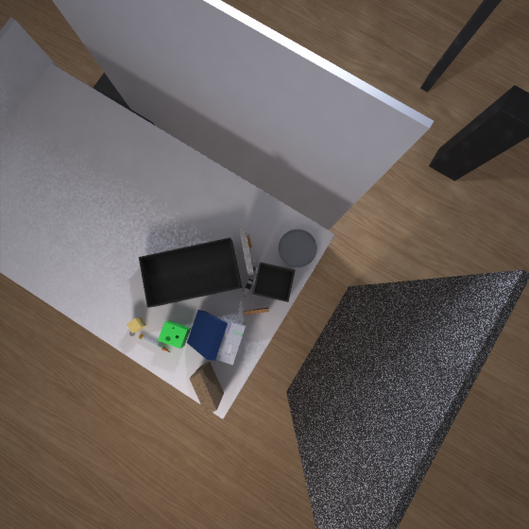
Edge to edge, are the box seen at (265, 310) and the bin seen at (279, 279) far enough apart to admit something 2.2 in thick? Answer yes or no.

No.

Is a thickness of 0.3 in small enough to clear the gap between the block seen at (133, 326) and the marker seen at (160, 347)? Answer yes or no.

Yes.

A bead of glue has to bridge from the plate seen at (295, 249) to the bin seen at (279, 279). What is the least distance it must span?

About 0.7 in.

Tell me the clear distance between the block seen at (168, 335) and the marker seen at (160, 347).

About 0.8 in.

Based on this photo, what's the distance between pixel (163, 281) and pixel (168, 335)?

About 7.7 in.

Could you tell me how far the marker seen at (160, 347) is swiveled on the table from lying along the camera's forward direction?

About 62 degrees.

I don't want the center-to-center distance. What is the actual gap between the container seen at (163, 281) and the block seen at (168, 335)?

About 2.3 in.

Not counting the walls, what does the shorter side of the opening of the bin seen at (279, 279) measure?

About 3.9 in.

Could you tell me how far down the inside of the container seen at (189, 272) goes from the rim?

About 2.4 in.

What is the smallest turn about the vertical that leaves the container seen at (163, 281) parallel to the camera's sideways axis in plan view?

About 12 degrees.

